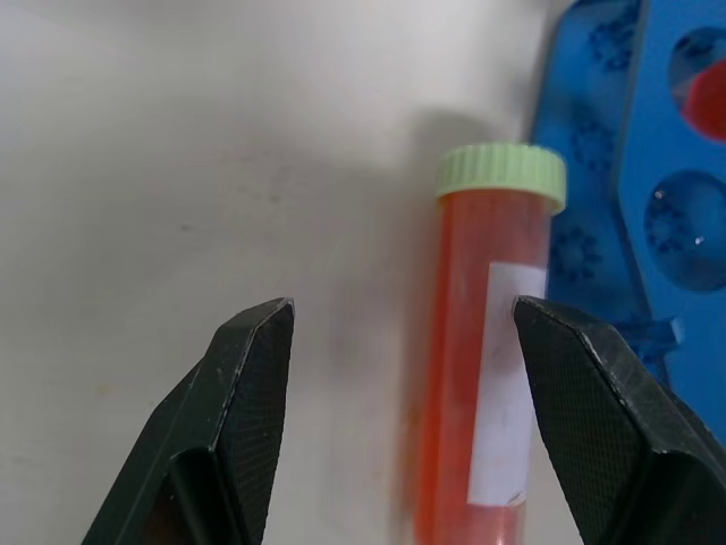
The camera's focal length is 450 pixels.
Seen from the camera, the surface at column 288, row 126 lies at a depth of 12.7 centimeters.
Between the surface at column 288, row 126 and the surface at column 564, row 368, the distance is 9.5 centimeters.
The scene depth at the surface at column 374, row 459 is 12.5 centimeters.
Of the surface at column 564, row 368 and the surface at column 395, row 497, the more remote from the camera is the surface at column 395, row 497.
